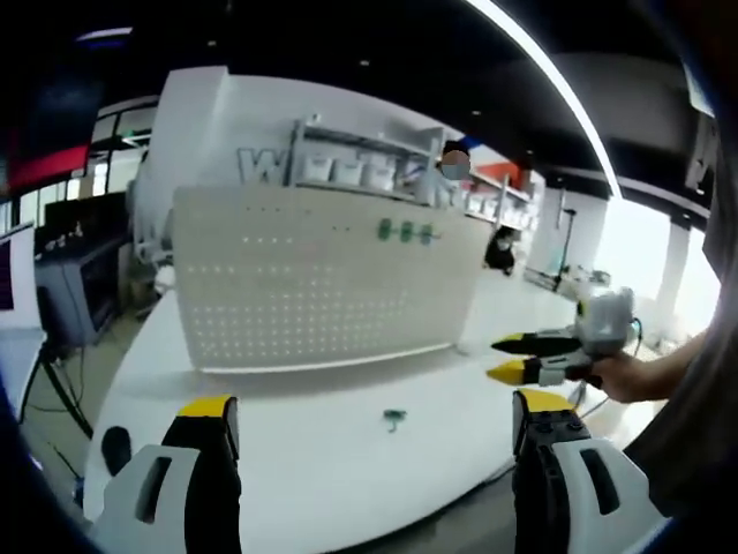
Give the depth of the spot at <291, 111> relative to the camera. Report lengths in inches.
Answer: I'd say 86.9 in.
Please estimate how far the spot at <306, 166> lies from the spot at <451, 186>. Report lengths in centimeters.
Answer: They're about 126.5 cm apart.
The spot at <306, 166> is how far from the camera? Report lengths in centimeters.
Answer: About 197.5 cm from the camera.
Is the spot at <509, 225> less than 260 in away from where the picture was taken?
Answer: yes
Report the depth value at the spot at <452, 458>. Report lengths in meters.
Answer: Its depth is about 0.324 m.
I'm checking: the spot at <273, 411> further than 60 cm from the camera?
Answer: no
